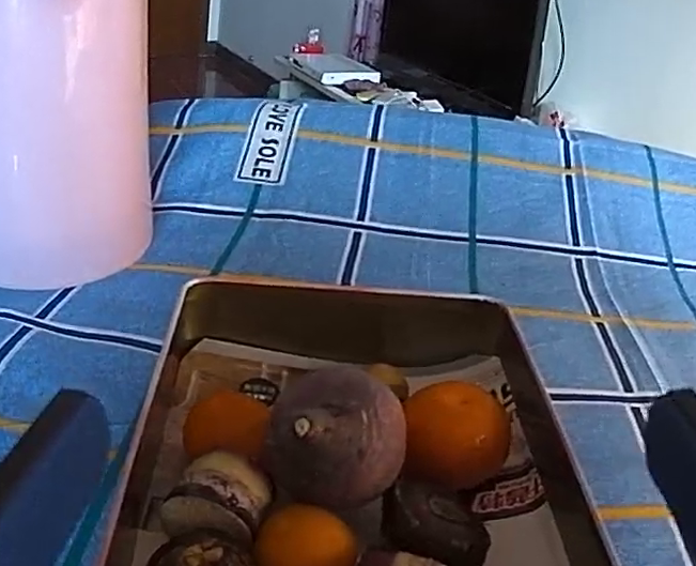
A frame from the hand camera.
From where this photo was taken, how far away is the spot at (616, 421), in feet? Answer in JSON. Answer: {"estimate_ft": 1}
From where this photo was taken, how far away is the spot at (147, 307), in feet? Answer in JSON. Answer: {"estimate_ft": 1}
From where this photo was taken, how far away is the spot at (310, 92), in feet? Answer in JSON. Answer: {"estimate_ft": 8}
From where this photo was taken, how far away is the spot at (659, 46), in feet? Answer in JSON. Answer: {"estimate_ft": 5}
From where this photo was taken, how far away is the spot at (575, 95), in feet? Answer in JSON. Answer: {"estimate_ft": 6}
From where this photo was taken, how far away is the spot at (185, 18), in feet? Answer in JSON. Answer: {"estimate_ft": 14}
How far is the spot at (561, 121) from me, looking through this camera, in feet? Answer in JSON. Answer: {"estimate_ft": 5}
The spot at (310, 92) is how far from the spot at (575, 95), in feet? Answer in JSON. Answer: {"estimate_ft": 3}
